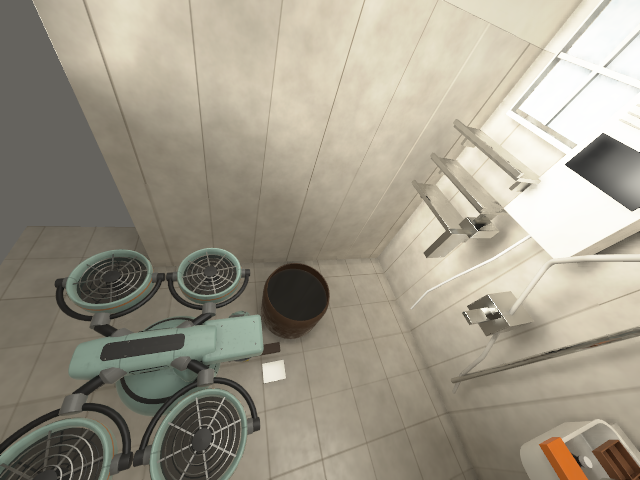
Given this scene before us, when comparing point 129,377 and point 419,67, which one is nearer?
point 129,377

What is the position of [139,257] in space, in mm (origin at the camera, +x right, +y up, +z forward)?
(-701, -68, 901)

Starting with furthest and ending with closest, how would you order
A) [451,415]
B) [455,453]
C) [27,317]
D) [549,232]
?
[451,415], [455,453], [27,317], [549,232]

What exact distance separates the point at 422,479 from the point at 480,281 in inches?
50.04

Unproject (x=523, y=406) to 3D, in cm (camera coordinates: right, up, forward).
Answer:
(111.3, -91.1, 126.9)

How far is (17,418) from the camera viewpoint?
1137 mm

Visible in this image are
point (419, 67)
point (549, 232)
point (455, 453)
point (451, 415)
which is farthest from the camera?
point (451, 415)

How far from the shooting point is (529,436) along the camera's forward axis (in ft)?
4.081

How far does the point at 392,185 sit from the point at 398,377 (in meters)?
1.455

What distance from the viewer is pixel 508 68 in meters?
1.212

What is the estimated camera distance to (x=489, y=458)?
1.438 metres

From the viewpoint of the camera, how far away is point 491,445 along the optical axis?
1.426m

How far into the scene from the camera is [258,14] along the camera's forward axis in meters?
0.840

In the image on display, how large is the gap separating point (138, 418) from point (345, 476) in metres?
1.198

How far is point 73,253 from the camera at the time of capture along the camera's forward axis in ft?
5.541

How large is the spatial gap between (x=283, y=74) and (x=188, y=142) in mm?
554

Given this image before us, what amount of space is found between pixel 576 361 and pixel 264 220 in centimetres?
183.5

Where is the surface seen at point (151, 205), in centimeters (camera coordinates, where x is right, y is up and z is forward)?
(-98.6, 20.2, 135.7)

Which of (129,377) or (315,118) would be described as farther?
(315,118)

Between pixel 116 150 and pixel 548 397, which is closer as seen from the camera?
pixel 116 150

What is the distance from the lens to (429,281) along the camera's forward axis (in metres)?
1.863

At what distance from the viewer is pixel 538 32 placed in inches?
43.64

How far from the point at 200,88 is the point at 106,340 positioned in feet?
3.243
